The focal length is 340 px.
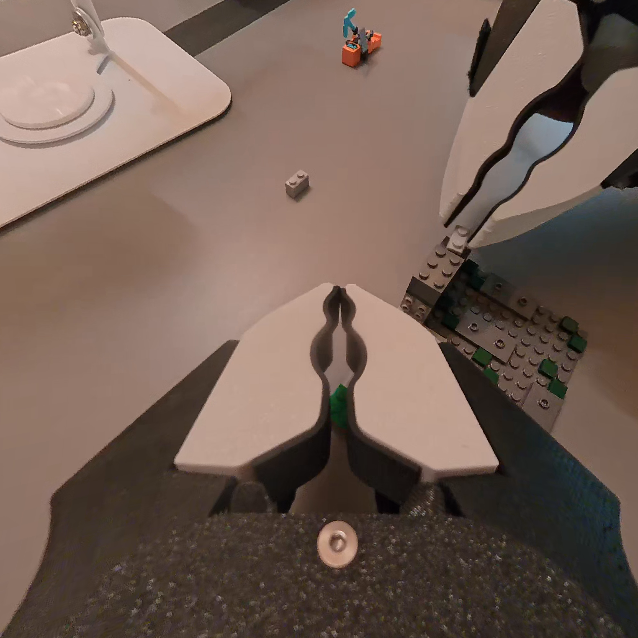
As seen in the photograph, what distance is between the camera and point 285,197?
0.764ft

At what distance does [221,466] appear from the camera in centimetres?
6.5

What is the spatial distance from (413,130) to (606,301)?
183 millimetres

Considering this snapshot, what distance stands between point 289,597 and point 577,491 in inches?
2.05

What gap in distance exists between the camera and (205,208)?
230 millimetres

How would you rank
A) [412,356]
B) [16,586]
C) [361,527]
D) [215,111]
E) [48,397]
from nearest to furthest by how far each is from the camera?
[361,527]
[412,356]
[16,586]
[48,397]
[215,111]

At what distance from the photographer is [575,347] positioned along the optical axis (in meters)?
0.180

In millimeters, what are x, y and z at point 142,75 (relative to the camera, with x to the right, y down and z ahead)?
(-141, -197, 280)

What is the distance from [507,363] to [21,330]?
267mm

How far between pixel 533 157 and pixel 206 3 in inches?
13.48

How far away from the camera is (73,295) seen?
0.673ft

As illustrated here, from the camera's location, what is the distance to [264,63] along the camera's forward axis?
0.294m

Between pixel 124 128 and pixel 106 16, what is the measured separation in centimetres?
16.5

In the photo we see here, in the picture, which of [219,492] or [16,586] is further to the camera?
[16,586]

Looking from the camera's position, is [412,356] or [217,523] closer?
[217,523]

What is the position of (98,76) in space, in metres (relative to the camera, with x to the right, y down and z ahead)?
(-0.170, -0.189, 0.272)

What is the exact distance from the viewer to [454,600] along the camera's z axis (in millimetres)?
44

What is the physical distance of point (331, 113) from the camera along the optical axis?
0.268 m

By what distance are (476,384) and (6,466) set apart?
21.0 centimetres

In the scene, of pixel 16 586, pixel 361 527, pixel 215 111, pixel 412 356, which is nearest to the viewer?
pixel 361 527

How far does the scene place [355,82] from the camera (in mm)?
283

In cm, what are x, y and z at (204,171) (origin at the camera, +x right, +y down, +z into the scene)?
(-8.0, -10.5, 24.3)
